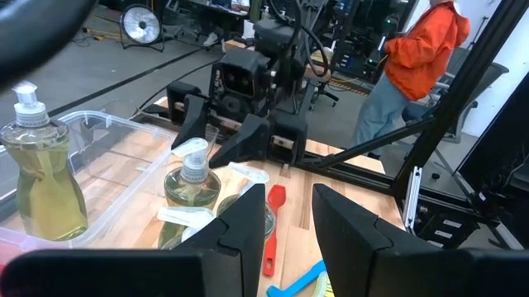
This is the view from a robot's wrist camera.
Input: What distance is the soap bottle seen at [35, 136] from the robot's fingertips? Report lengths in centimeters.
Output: roughly 33.3cm
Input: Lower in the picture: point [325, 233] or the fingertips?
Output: In the picture, point [325, 233] appears lower than the fingertips.
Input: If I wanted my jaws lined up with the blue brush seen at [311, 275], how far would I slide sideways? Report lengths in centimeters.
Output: 6.6cm to the right, roughly.
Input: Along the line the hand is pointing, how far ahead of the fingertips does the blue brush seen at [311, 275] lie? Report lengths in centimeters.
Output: The blue brush seen at [311, 275] is 26.2cm ahead.
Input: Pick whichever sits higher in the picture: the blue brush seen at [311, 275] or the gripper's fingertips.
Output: The gripper's fingertips are higher in the picture.
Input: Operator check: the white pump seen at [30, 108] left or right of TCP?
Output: Left, I think.
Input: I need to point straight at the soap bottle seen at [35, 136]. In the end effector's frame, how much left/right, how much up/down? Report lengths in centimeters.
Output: Move 27.2cm to the left and 3.1cm down.
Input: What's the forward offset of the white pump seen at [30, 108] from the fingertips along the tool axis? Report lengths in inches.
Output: 7.7in or so.
